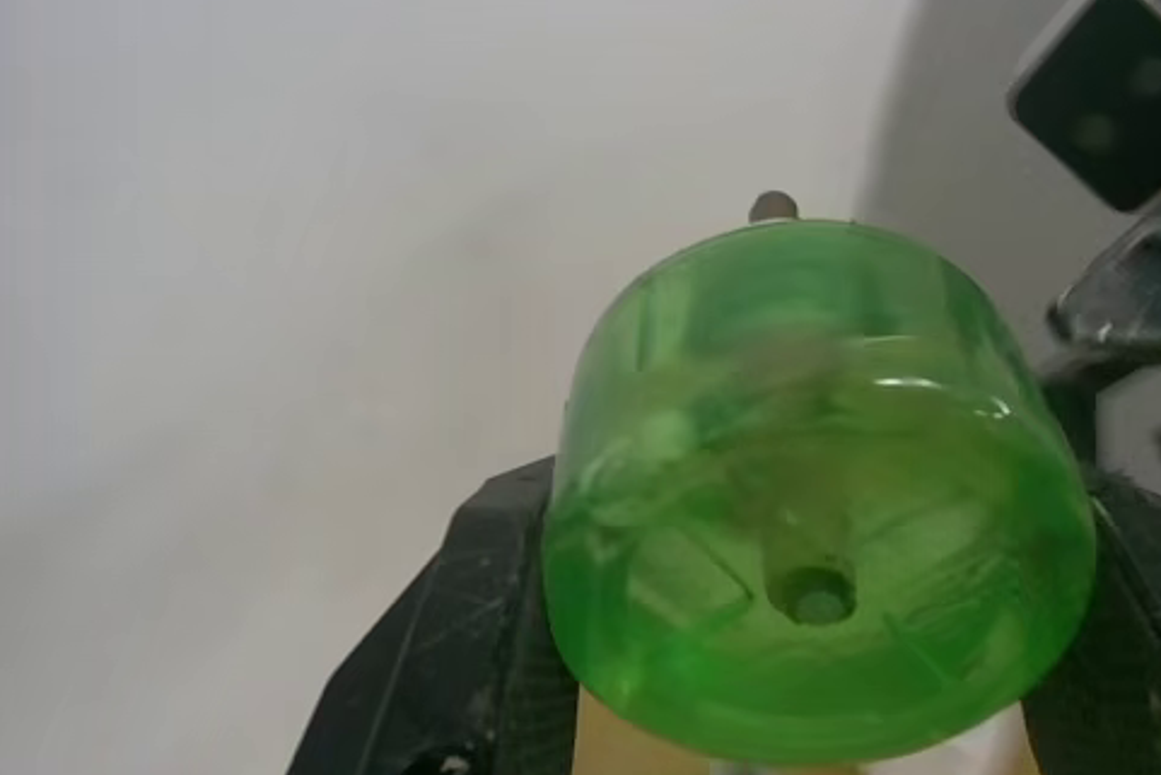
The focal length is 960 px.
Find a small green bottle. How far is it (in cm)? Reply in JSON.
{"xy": [819, 542], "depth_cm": 6.8}
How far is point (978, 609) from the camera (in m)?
0.071
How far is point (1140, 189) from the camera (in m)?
0.193
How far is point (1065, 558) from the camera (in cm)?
6.9
